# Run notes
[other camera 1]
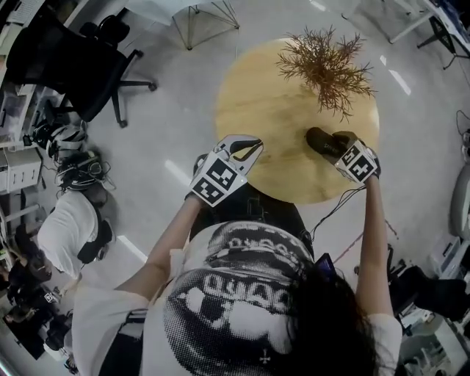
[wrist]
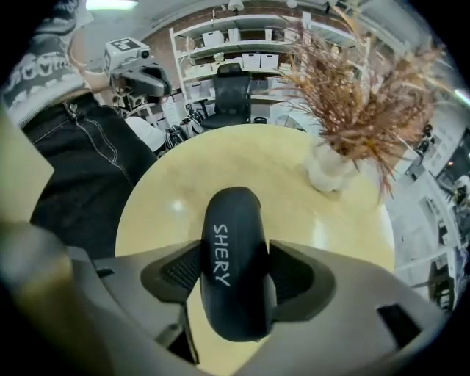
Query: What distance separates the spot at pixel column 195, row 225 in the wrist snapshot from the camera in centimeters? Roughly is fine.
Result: 16 centimetres
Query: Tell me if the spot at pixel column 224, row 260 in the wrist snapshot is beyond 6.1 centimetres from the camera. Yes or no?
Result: Yes
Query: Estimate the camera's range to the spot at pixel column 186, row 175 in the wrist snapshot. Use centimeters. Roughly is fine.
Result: 23 centimetres
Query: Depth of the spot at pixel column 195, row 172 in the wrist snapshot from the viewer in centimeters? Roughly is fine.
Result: 23 centimetres
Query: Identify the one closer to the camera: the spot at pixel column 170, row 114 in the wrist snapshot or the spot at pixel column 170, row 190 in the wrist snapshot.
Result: The spot at pixel column 170, row 190 in the wrist snapshot
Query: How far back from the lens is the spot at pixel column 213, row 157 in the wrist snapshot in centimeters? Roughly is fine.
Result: 26 centimetres
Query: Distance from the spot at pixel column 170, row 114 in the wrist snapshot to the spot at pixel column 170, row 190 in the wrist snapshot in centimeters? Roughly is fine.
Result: 243 centimetres
